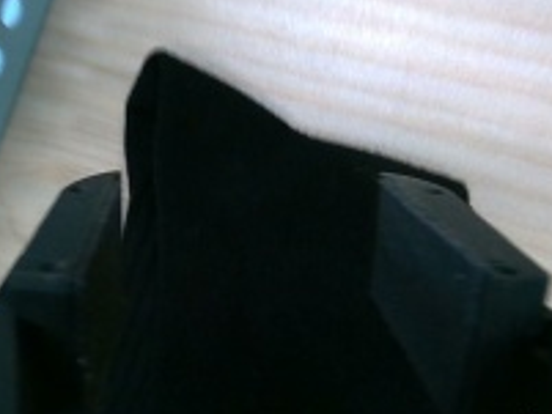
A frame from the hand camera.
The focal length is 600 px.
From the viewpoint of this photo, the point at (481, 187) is 17 cm away.
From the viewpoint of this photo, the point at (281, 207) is 17 cm away.
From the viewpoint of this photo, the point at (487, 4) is 17 cm away.
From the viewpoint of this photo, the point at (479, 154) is 17 cm away.
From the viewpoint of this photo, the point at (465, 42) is 17 cm away.
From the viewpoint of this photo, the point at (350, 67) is 17 cm away.
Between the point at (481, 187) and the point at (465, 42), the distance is 4 cm.
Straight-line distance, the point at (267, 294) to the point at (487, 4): 10 cm.
